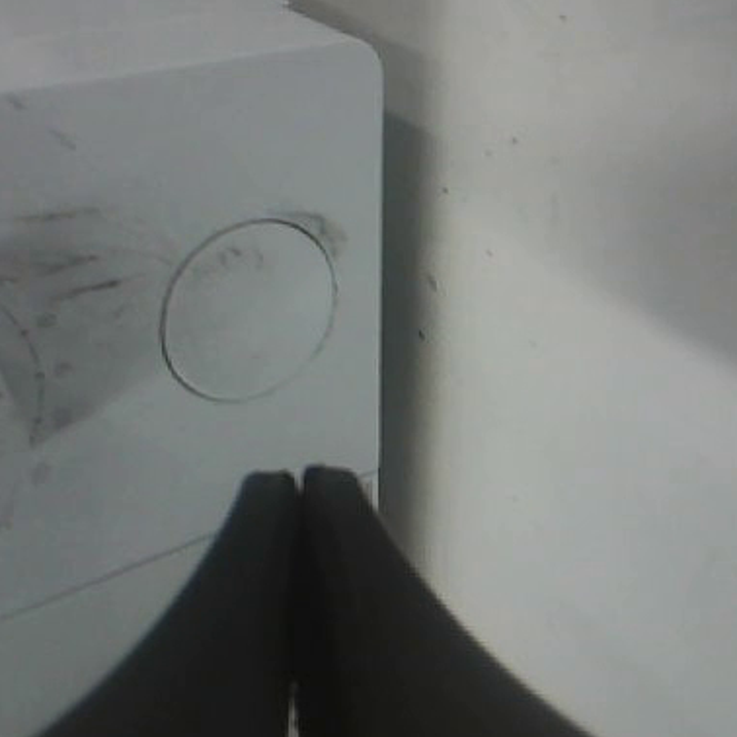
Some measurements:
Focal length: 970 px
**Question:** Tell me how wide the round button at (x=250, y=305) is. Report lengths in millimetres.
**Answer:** about 34 millimetres

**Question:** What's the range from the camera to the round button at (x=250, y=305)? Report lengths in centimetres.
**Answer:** about 17.5 centimetres

